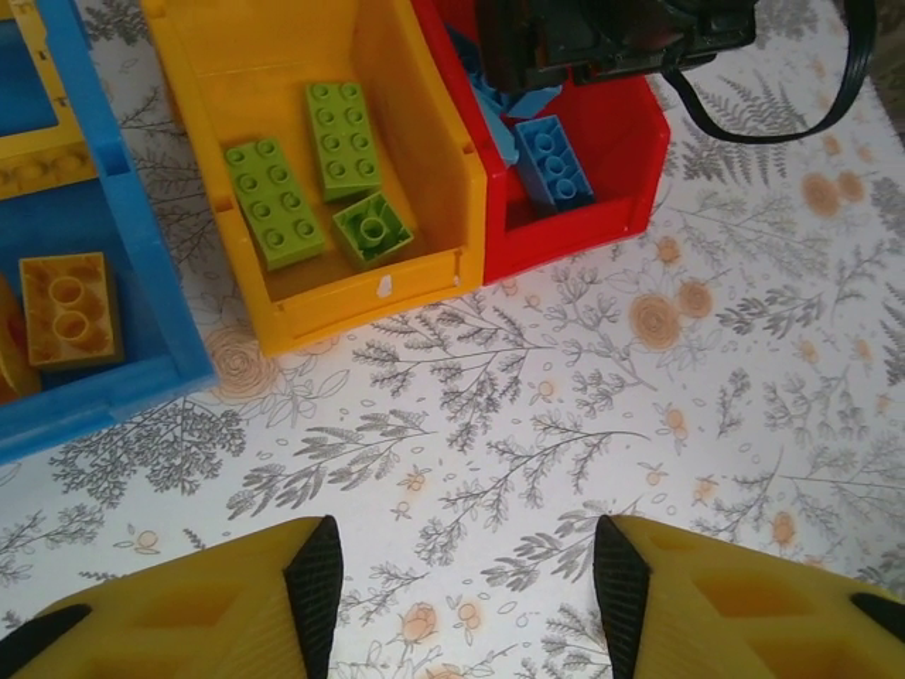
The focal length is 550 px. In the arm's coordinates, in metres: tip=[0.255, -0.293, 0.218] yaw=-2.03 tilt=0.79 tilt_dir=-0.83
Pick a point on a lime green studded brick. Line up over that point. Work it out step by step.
Lime green studded brick: pixel (280, 219)
Spot straight below the gripper: (329, 512)
Gap right in the picture ≈ -0.035 m
Gap up in the picture ≈ 0.145 m
Picture right, in the arm's axes = (cos(yaw), sin(yaw)) = (cos(-2.03), sin(-2.03)) = (-0.443, -0.896)
Picture up, in the arm's axes = (-sin(yaw), cos(yaw)) = (0.896, -0.443)
Move = gap right × picture right + gap up × picture up = -0.035 × (-0.443, -0.896) + 0.145 × (0.896, -0.443) = (0.145, -0.033) m
Target = tip + move = (0.255, -0.293) + (0.145, -0.033) = (0.400, -0.326) m
Length of the move = √(0.145² + (-0.033)²) = 0.149 m
Already lined up (within 0.02 m)? 0.149 ≥ 0.02, so no
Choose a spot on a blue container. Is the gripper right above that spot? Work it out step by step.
Blue container: pixel (67, 413)
Spot straight below the gripper: (329, 512)
Gap right in the picture ≈ -0.106 m
Gap up in the picture ≈ 0.038 m
Picture right, in the arm's axes = (cos(yaw), sin(yaw)) = (cos(-2.03), sin(-2.03)) = (-0.443, -0.896)
Picture up, in the arm's axes = (-sin(yaw), cos(yaw)) = (0.896, -0.443)
Move = gap right × picture right + gap up × picture up = -0.106 × (-0.443, -0.896) + 0.038 × (0.896, -0.443) = (0.081, 0.078) m
Target = tip + move = (0.255, -0.293) + (0.081, 0.078) = (0.336, -0.215) m
Length of the move = √(0.081² + 0.078²) = 0.112 m
Lined up (within 0.02 m)? 0.112 ≥ 0.02, so no
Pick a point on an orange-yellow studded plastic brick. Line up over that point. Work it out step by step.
Orange-yellow studded plastic brick: pixel (67, 290)
Spot straight below the gripper: (329, 512)
Gap right in the picture ≈ -0.122 m
Gap up in the picture ≈ 0.096 m
Picture right, in the arm's axes = (cos(yaw), sin(yaw)) = (cos(-2.03), sin(-2.03)) = (-0.443, -0.896)
Picture up, in the arm's axes = (-sin(yaw), cos(yaw)) = (0.896, -0.443)
Move = gap right × picture right + gap up × picture up = -0.122 × (-0.443, -0.896) + 0.096 × (0.896, -0.443) = (0.140, 0.067) m
Target = tip + move = (0.255, -0.293) + (0.140, 0.067) = (0.395, -0.226) m
Length of the move = √(0.140² + 0.067²) = 0.155 m
Already lined up (within 0.02 m)? 0.155 ≥ 0.02, so no
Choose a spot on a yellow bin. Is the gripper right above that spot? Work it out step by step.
Yellow bin: pixel (241, 60)
Spot straight below the gripper: (329, 512)
Gap right in the picture ≈ -0.064 m
Gap up in the picture ≈ 0.243 m
Picture right, in the arm's axes = (cos(yaw), sin(yaw)) = (cos(-2.03), sin(-2.03)) = (-0.443, -0.896)
Picture up, in the arm's axes = (-sin(yaw), cos(yaw)) = (0.896, -0.443)
Move = gap right × picture right + gap up × picture up = -0.064 × (-0.443, -0.896) + 0.243 × (0.896, -0.443) = (0.246, -0.050) m
Target = tip + move = (0.255, -0.293) + (0.246, -0.050) = (0.501, -0.343) m
Length of the move = √(0.246² + (-0.050)²) = 0.251 m
Lined up (within 0.02 m)? 0.251 ≥ 0.02, so no
